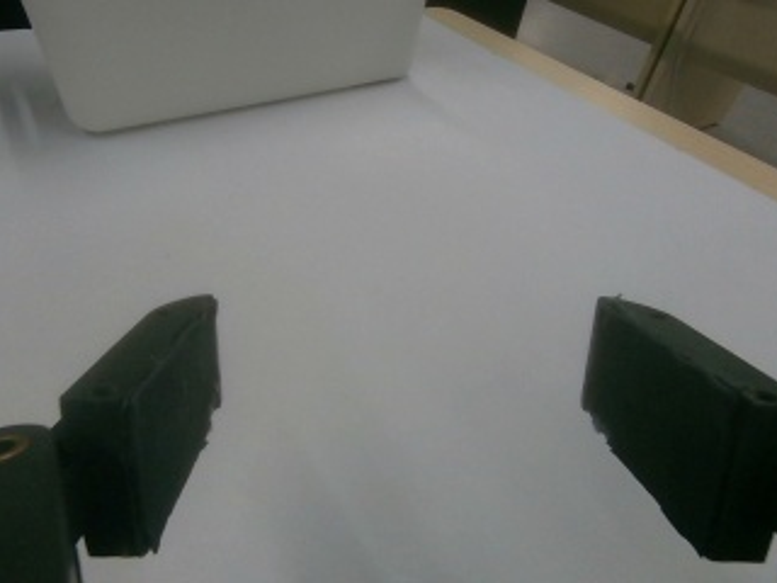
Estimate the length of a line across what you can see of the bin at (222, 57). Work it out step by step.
Physical span ≈ 25.3 cm
Opposite edges: (49, 66), (409, 66)
Span in the image = 409 - 49 = 360 px
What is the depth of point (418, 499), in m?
0.181
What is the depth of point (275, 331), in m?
0.232
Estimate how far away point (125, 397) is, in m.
0.064
